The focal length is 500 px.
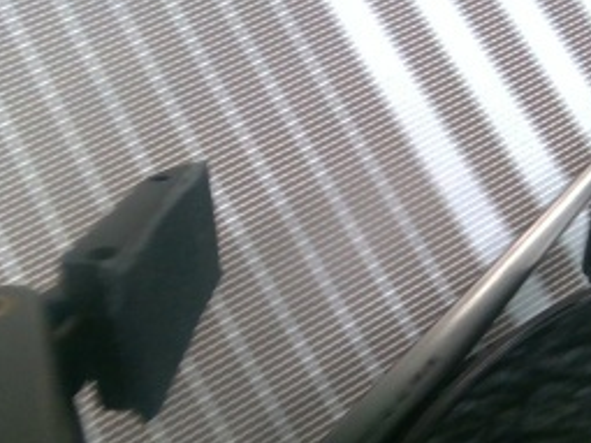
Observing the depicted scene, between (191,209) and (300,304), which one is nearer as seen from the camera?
(191,209)

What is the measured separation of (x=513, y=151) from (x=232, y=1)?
8.4 centimetres

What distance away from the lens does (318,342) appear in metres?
0.12

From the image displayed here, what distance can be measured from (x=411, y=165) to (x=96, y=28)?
87 mm

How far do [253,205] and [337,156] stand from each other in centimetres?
2.4

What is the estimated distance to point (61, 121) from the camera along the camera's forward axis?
5.20 inches

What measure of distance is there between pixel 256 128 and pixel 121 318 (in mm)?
70

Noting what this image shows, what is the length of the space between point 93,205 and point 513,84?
0.366 feet

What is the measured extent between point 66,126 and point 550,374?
0.411ft

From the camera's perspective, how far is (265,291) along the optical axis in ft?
0.40

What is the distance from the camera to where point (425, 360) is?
0.11 metres

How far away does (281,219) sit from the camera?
0.410ft

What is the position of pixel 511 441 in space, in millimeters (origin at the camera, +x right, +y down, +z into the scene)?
(44, 45, 96)

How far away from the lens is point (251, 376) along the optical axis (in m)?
0.12

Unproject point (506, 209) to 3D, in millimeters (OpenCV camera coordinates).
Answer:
(55, -3, 124)

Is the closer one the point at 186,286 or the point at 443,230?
the point at 186,286

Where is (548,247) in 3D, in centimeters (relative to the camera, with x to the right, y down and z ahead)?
(6.5, 0.6, 12.1)

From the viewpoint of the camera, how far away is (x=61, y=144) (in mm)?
131

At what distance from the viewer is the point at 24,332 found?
67 millimetres

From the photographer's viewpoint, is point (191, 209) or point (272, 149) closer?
point (191, 209)

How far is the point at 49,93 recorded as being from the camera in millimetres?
134
